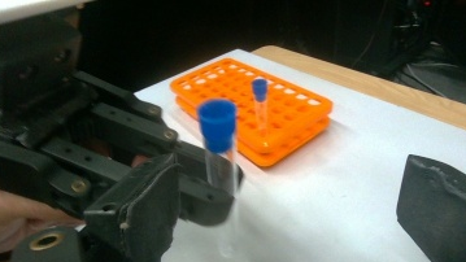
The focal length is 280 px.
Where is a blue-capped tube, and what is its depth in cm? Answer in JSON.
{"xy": [217, 109], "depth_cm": 11.4}
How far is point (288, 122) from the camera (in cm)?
33.8
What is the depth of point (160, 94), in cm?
53.4
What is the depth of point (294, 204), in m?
0.306
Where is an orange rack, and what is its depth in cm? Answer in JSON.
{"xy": [300, 109], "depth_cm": 36.3}
